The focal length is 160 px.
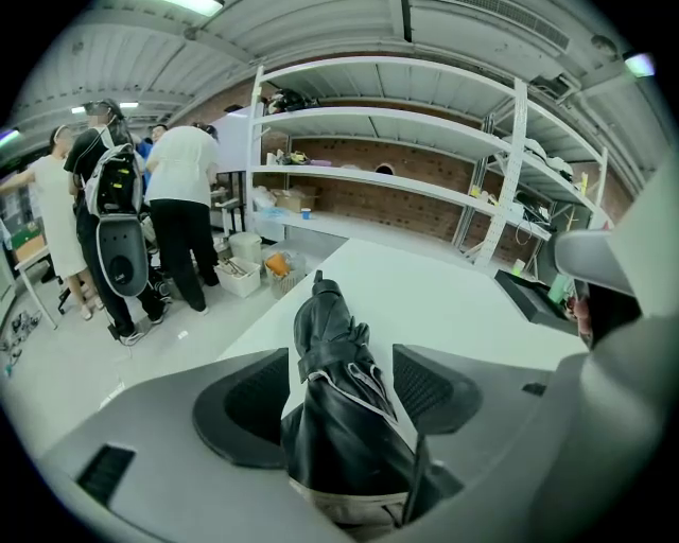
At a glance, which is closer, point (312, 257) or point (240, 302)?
point (240, 302)

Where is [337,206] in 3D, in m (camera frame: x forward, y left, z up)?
(1.713, 0.054, 0.706)

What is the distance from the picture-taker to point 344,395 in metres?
0.08

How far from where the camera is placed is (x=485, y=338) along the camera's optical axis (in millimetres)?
206

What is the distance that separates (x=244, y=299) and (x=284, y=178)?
1410 mm

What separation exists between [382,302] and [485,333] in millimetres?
198

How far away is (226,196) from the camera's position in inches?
74.43

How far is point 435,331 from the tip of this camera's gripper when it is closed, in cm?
17.7

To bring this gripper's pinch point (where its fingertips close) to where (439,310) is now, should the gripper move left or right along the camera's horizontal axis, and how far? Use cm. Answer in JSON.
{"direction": "right", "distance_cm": 16.9}

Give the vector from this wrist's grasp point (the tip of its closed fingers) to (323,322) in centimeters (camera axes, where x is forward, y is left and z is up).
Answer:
(2.4, 2.5, 0.7)

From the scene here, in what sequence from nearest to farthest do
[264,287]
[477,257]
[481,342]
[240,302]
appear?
[481,342] < [477,257] < [240,302] < [264,287]

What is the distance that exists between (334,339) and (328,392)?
0.04 meters

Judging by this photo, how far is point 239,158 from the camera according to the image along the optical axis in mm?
1328

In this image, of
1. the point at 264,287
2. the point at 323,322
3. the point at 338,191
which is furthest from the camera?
the point at 338,191

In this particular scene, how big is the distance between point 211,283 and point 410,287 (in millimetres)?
1699

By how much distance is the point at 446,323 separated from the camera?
233 mm

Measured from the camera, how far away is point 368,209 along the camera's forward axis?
5.329 ft

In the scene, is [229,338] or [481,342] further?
[229,338]

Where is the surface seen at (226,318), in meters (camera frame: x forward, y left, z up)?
(1.057, 0.902, -0.383)

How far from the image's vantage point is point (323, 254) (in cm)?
174.9

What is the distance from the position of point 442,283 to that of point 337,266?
0.828 ft

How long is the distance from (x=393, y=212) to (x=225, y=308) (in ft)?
5.88

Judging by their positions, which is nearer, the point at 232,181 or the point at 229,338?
the point at 229,338

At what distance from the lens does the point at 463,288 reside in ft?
1.10

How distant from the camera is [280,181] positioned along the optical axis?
172.9 centimetres

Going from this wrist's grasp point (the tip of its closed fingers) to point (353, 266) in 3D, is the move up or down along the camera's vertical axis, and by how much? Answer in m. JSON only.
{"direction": "up", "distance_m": 0.060}

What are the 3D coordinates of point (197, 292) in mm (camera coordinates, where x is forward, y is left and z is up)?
(978, 1111, -174)
